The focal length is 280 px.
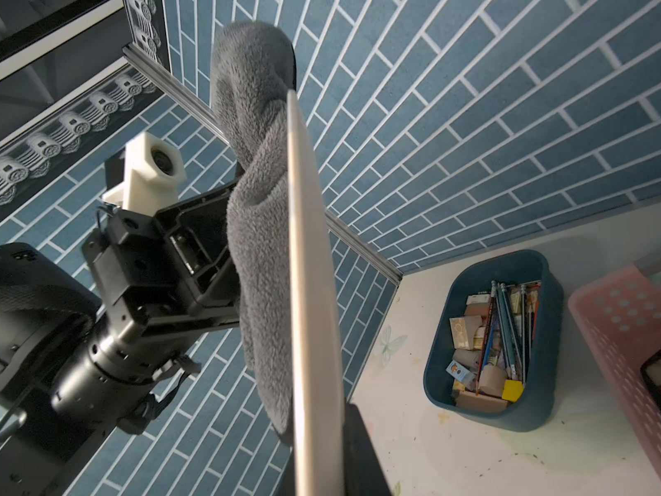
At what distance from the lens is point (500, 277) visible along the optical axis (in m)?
0.49

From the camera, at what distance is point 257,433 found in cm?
65.2

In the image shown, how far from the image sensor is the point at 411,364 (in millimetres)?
594

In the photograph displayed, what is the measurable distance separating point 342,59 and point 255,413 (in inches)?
28.62

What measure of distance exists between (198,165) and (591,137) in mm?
774

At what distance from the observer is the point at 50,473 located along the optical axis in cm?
16.1

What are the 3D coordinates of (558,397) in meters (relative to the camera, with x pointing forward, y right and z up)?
(0.346, 0.282, -0.173)

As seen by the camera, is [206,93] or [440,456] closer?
[440,456]

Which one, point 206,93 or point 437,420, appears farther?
point 206,93

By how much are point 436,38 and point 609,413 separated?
1.563 feet

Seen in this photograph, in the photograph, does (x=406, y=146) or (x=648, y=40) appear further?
(x=406, y=146)

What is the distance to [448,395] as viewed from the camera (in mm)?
438

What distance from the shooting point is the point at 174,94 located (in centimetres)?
71.1

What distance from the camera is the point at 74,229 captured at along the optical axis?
22.29 inches

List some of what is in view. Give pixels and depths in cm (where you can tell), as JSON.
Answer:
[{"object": "plate", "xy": [311, 279]}, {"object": "pink basket", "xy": [630, 326], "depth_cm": 30.8}, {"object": "cloth", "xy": [257, 215]}]

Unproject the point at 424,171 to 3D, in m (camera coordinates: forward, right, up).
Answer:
(0.578, 0.191, 0.144)

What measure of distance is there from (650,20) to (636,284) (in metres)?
0.26

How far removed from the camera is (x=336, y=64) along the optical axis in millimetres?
501
